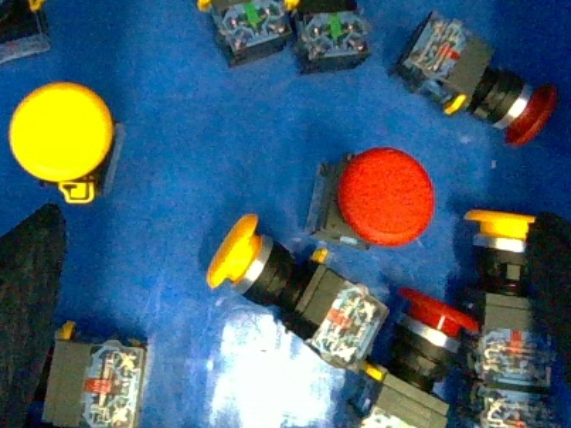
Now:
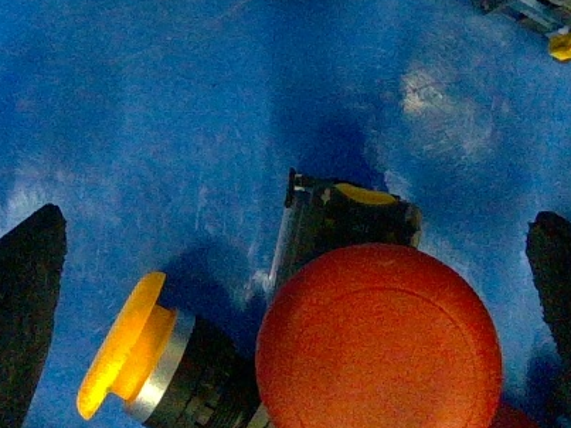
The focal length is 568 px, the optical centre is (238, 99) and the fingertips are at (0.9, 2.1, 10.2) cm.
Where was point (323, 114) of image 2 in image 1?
[332, 138]
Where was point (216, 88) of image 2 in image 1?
[276, 123]
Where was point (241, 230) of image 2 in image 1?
[288, 204]
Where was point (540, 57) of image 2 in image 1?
[439, 116]
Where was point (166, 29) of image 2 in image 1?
[251, 90]
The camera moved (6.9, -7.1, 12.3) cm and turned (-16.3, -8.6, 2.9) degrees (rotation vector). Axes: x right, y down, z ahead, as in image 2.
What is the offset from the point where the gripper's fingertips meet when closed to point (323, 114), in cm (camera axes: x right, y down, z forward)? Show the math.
In image 1: (332, 138)
Lens distortion: small
With the camera's turn undone = (332, 138) rotated by (16.3, 8.6, -2.9) degrees = (424, -35)
Parallax in y = -35 − 114 = -149 px
Pixels from centre = -35 − 99 = -134 px
Depth = (focal length × move down − pixels from centre × move ahead) ÷ parallax = (568 × (-7.1) − (-134) × 12.3) ÷ (-149) = (-4032.8 − (-1648.2)) ÷ (-149) = -2384.6 ÷ (-149) = 16.0 cm
Right of the camera = (x − centre x) × depth ÷ focal length = (323 − 238) × 16.0 ÷ 568 = 2.4 cm
Down from the camera = (y − centre y) × depth ÷ focal length = (114 − 99) × 16.0 ÷ 568 = 0.4 cm
Offset = (right, down, depth) − fingertips = (2.4, 0.4, 16.0) − (0.9, 2.1, 10.2) = (1.5, -1.7, 5.8) cm
Would closing now pinch that exact spot? no
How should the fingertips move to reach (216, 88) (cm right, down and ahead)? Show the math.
In image 1: (276, 123)
Lens distortion: small
With the camera's turn undone = (276, 123) rotated by (16.3, 8.6, -2.9) degrees = (363, -47)
Parallax in x = 363 − 216 = 147 px
Pixels from centre = 363 − 238 = 125 px
Depth = (focal length × move right − pixels from centre × move ahead) ÷ parallax = (568 × 6.9 − 125 × 12.3) ÷ 147 = (3919.2 − 1537.5) ÷ 147 = 2381.7 ÷ 147 = 16.2 cm
Right of the camera = (x − centre x) × depth ÷ focal length = (216 − 238) × 16.2 ÷ 568 = -0.6 cm
Down from the camera = (y − centre y) × depth ÷ focal length = (88 − 99) × 16.2 ÷ 568 = -0.3 cm
Offset = (right, down, depth) − fingertips = (-0.6, -0.3, 16.2) − (0.9, 2.1, 10.2) = (-1.5, -2.4, 6.0) cm
Would closing now pinch that exact spot? no
